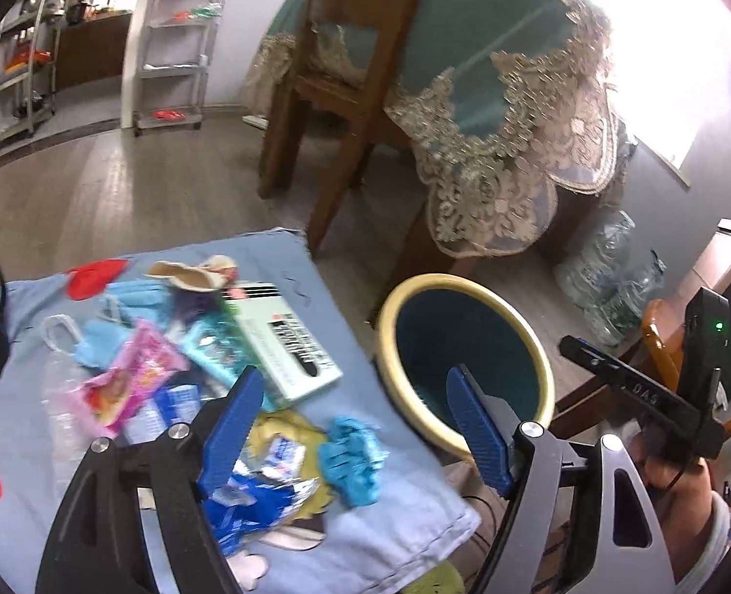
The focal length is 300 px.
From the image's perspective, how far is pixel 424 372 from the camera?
54.6 centimetres

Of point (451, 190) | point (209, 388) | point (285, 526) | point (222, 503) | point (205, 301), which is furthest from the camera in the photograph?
point (451, 190)

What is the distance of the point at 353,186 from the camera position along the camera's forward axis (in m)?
1.103

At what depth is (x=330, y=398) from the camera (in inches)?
10.49

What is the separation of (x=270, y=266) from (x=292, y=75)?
0.627 meters

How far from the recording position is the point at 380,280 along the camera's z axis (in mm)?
790

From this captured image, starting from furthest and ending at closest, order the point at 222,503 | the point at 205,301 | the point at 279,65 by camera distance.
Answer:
the point at 279,65 → the point at 205,301 → the point at 222,503

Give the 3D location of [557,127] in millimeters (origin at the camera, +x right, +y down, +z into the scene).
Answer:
(237, -206, 267)

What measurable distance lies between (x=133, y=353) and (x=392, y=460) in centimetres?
24.4

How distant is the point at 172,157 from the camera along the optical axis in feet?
2.886

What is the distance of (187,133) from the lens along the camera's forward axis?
1052mm

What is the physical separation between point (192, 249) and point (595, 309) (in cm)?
149.9

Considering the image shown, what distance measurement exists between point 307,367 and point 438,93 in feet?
1.400

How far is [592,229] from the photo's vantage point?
1056 mm

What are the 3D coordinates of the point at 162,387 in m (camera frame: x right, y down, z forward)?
(-0.153, 0.069, 0.181)

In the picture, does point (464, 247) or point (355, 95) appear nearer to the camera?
point (464, 247)

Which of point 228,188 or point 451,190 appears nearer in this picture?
point 451,190

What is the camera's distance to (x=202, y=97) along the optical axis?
104.7cm

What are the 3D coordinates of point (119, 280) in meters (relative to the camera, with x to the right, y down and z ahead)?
(-0.279, -0.019, 0.257)

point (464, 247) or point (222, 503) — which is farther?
point (464, 247)

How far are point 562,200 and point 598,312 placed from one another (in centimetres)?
58.9

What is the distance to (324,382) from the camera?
0.837 feet

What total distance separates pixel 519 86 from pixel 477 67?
7.4 centimetres
